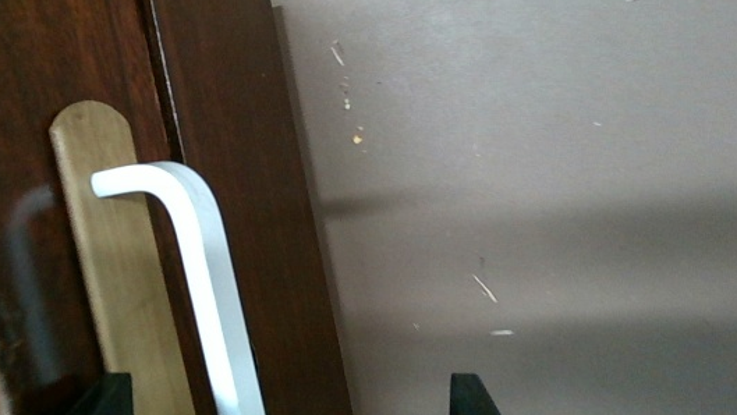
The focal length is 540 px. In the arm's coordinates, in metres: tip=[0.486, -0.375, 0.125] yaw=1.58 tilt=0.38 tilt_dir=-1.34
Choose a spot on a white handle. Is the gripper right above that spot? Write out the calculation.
White handle: at (187, 197)
Going straight down, the gripper lands at: (292, 386)
Error right in the picture ≈ -0.018 m
Error up in the picture ≈ 0.062 m
Picture right, in the arm's axes = (cos(yaw), sin(yaw)) = (cos(1.58), sin(1.58)) = (-0.009, 1.000)
Picture up, in the arm's axes = (-sin(yaw), cos(yaw)) = (-1.000, -0.009)
Move = error right × picture right + error up × picture up = -0.018 × (-0.009, 1.000) + 0.062 × (-1.000, -0.009) = (-0.062, -0.019) m
New position = tip + move = (0.486, -0.375) + (-0.062, -0.019) = (0.424, -0.394) m
Length of the move = √((-0.062)² + (-0.019)²) = 0.065 m
Lined up (within 0.02 m)? 0.065 ≥ 0.02, so no
